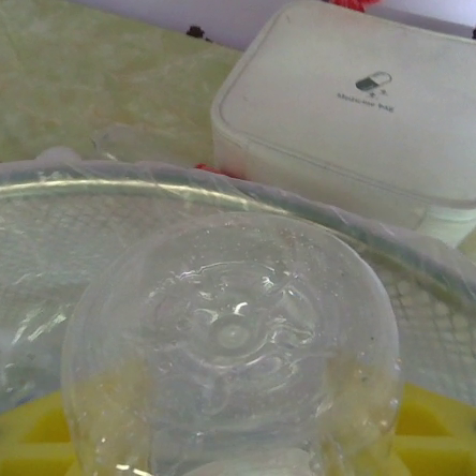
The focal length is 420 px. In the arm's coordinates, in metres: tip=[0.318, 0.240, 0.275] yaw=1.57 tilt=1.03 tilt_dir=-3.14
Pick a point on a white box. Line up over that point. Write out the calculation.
White box: at (381, 119)
Where the gripper would land: (238, 466)
Offset right in the picture: about 0.134 m
Offset up in the picture: about 0.257 m
Picture right, in the arm's axes = (cos(yaw), sin(yaw)) = (cos(1.57), sin(1.57)) = (0.001, 1.000)
Picture up, in the arm's axes = (-sin(yaw), cos(yaw)) = (-1.000, 0.001)
Move = offset right * picture right + offset up * picture up = 0.134 * (0.001, 1.000) + 0.257 * (-1.000, 0.001) = (-0.257, 0.134) m
Goal = tip + move = (0.318, 0.240) + (-0.257, 0.134) = (0.061, 0.374) m
Length of the move = sqrt((-0.257)^2 + 0.134^2) = 0.290 m
Already lined up (within 0.02 m)? 0.290 >= 0.02, so no
